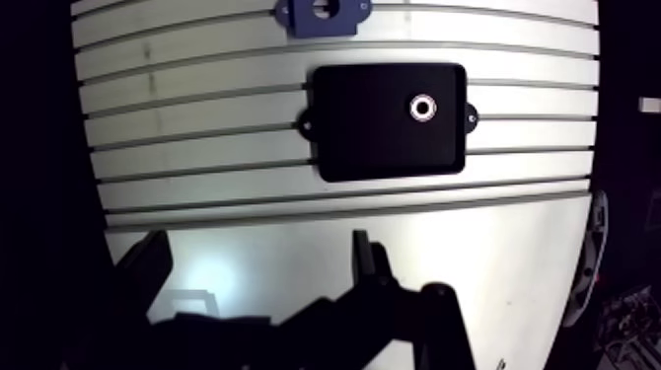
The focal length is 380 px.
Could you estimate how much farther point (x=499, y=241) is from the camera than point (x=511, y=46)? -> around 7.9 cm
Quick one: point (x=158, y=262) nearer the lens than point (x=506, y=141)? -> yes
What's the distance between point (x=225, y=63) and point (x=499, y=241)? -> around 47.7 cm
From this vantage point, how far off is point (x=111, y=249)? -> around 51.3 cm
